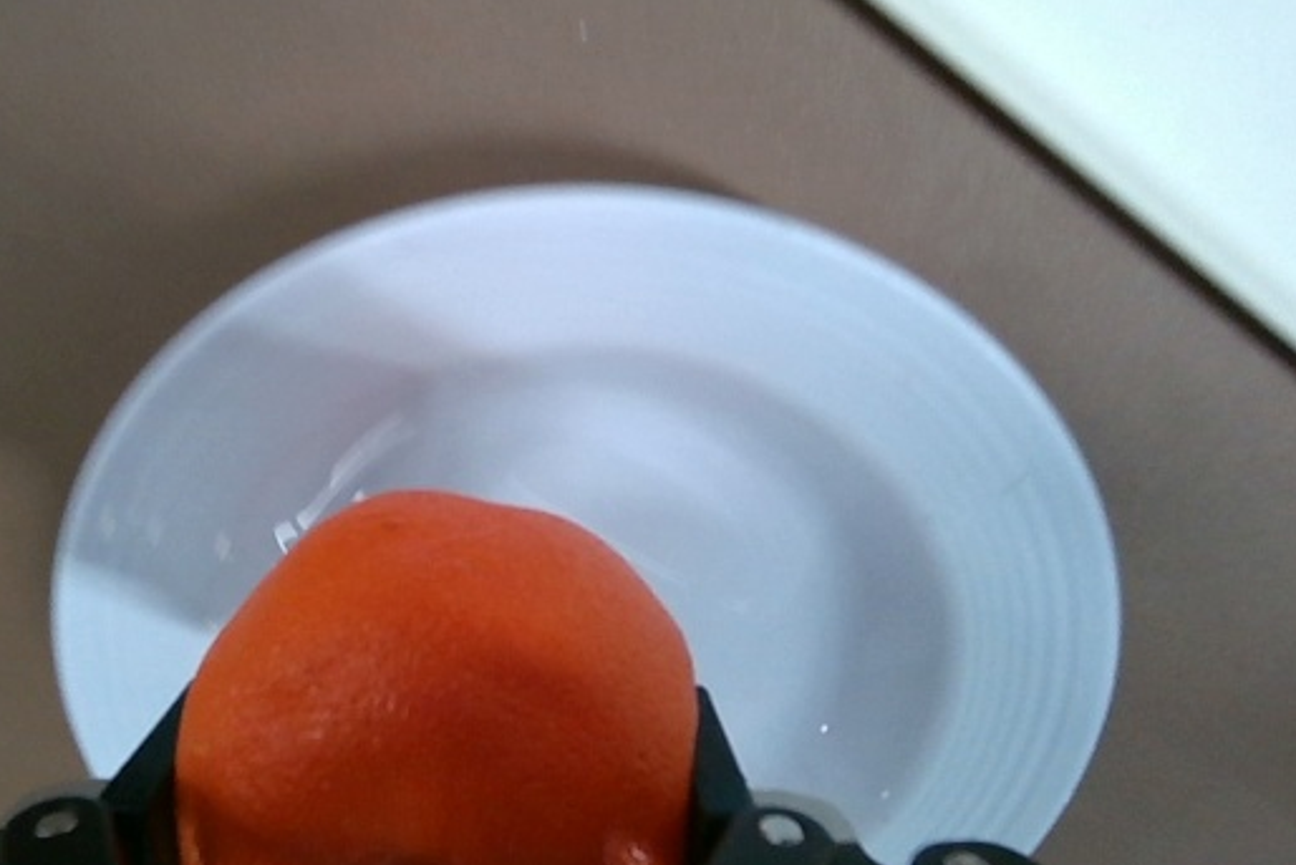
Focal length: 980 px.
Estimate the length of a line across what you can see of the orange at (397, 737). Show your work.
Actual size: about 6.6 cm
Edges: (180, 737), (694, 737)
Size in pixels = 694 - 180 = 514 px
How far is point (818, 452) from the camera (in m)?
0.197
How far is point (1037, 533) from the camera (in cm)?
19.4
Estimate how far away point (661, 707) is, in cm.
12.5
